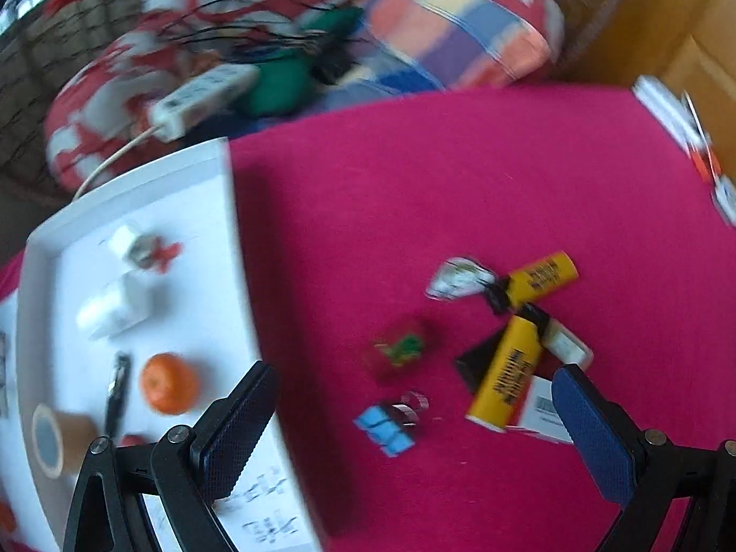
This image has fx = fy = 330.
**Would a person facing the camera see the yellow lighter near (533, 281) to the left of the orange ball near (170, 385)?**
Yes.

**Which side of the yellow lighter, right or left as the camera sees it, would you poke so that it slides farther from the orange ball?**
Left.

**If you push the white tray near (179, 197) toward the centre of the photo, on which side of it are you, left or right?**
Left.

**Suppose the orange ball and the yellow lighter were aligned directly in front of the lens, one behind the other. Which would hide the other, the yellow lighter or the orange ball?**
The orange ball.

